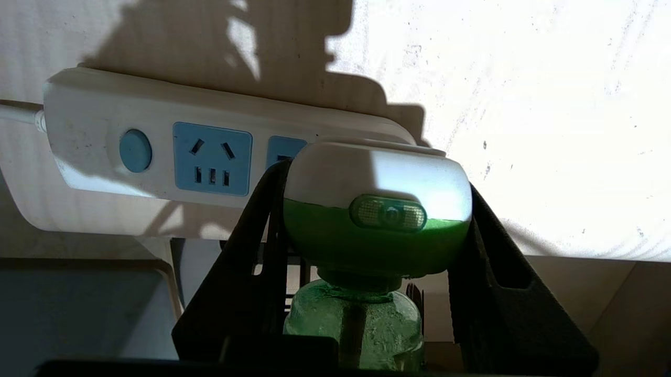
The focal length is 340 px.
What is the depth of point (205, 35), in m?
0.153
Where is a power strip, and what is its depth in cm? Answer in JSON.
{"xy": [154, 139], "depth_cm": 15.0}
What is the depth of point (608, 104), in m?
0.195
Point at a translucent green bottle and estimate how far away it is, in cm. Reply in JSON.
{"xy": [371, 320], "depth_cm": 9.7}
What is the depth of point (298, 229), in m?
0.095
